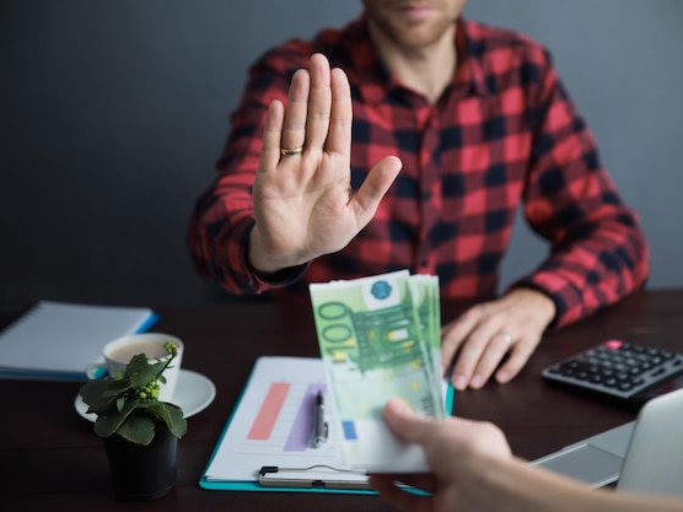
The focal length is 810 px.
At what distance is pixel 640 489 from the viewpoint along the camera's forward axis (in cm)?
69

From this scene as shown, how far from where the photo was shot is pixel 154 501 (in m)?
0.88

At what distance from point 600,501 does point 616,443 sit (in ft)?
1.44

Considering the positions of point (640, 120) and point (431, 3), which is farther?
point (640, 120)

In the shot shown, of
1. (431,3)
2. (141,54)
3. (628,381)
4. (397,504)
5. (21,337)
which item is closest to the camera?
(397,504)

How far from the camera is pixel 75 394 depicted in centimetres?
117

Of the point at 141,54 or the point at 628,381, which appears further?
the point at 141,54

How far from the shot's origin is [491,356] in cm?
122

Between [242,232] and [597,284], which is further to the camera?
[597,284]

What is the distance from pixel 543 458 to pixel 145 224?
1.82 meters

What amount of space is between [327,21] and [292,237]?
1.49m

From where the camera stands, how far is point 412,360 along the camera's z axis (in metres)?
0.85

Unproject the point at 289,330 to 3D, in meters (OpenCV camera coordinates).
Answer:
(-0.09, 0.13, 1.41)

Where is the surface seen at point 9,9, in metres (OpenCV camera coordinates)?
(-0.96, -0.71, 2.35)

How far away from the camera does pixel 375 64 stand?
1.87m

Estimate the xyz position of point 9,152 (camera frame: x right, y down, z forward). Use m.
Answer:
(-1.00, -0.31, 2.44)

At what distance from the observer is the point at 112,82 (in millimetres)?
2403

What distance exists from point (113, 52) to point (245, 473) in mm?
1777

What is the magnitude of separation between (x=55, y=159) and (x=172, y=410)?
1.77m

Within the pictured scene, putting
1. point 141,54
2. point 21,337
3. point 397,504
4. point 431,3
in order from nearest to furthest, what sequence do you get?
point 397,504, point 21,337, point 431,3, point 141,54

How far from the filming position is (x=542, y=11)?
249 centimetres

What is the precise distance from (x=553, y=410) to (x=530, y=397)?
52 mm

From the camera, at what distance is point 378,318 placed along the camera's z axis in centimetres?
87
